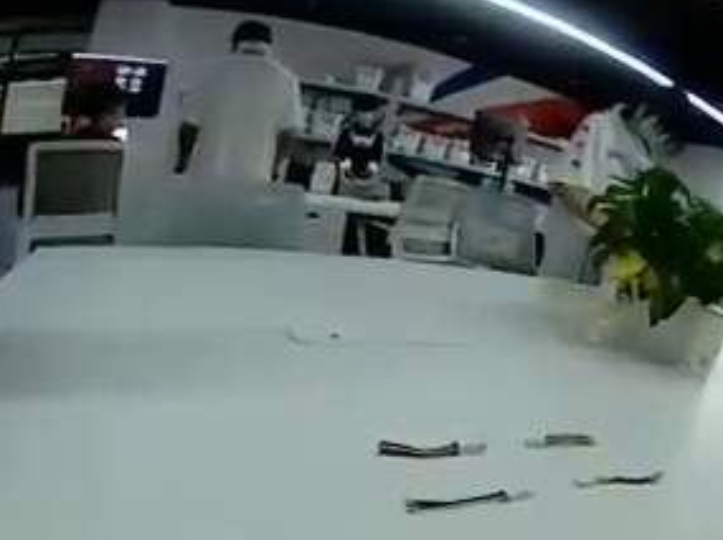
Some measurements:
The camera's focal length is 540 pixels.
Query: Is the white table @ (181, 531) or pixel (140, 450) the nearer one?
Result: The white table @ (181, 531).
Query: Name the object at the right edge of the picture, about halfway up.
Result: It is a leafy green plant in a pale pot.
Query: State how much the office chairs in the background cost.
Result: The photo doesn't show the price of the chairs, so I can't tell.
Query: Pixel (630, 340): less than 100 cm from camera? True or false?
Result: True.
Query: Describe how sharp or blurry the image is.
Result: The image is soft and blurry overall, with little fine detail in the background.
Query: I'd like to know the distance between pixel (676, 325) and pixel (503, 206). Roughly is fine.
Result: Approximately 230 cm.
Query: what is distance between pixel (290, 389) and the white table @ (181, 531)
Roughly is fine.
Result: Approximately 22 cm.
